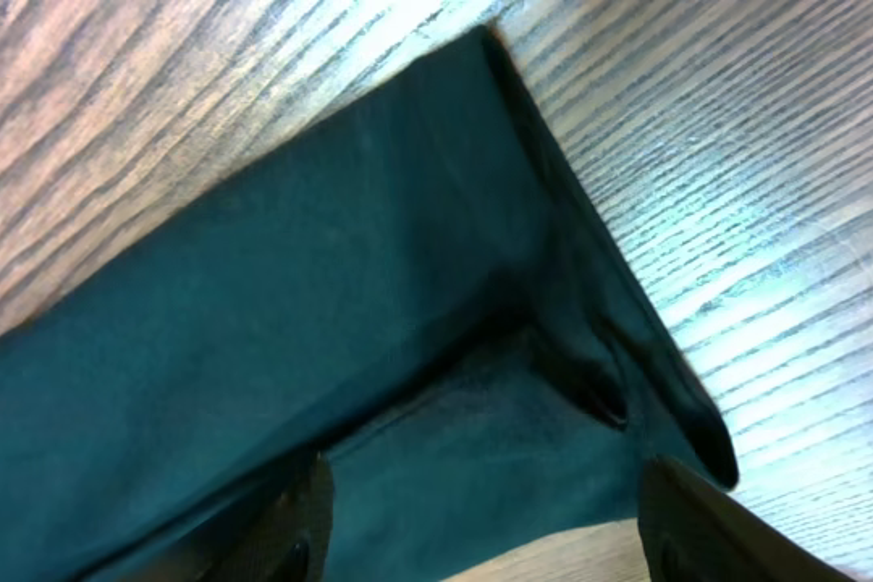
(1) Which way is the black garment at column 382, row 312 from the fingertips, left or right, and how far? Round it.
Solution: 3 cm left.
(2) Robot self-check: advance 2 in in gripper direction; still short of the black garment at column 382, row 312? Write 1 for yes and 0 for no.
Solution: 1
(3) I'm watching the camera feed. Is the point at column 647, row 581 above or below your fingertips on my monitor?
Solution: Below.
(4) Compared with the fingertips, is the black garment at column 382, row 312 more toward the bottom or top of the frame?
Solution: Top.
